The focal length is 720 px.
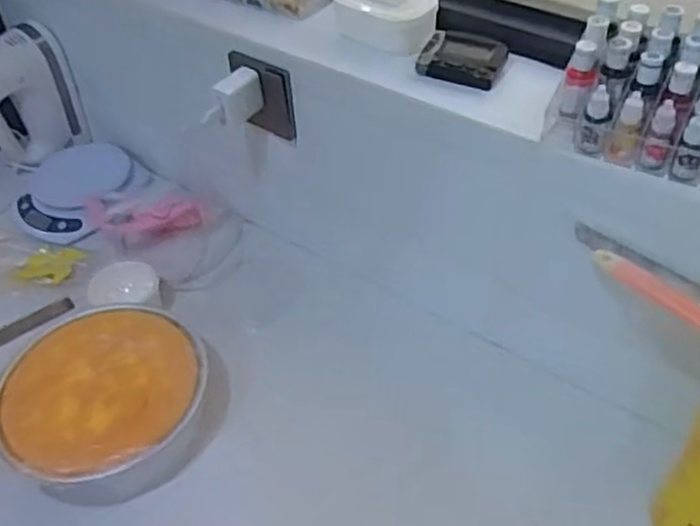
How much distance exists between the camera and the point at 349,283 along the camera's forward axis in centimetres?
93.5

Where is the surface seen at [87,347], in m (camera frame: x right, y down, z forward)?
(-0.276, 0.089, 0.766)

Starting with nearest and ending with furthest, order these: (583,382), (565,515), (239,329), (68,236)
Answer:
1. (565,515)
2. (583,382)
3. (239,329)
4. (68,236)

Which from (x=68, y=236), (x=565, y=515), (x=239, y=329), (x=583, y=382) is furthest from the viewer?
(x=68, y=236)

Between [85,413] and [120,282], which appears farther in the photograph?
[120,282]

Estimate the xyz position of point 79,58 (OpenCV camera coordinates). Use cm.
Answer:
(-37.0, -28.0, 98.9)

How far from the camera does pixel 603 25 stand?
1.958ft

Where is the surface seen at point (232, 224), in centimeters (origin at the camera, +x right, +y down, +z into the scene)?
(-16.1, -5.3, 98.8)

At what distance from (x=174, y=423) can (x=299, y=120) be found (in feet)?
1.151

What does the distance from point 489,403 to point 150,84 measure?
1.910 ft

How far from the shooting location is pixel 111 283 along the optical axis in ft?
2.809

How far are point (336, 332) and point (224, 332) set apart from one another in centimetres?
13.6

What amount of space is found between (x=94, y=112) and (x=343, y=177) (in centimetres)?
43.2

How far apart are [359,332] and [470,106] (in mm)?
339

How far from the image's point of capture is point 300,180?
87.7 cm

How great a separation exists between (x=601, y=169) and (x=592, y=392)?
28.3 centimetres

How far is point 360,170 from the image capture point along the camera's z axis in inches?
33.01

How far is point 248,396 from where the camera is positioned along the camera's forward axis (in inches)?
32.68

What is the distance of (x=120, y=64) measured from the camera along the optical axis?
955 millimetres

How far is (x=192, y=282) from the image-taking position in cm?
90.8

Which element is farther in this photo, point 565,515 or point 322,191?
point 322,191

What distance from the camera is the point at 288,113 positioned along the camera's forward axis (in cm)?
80.0

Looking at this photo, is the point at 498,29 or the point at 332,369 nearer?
the point at 498,29
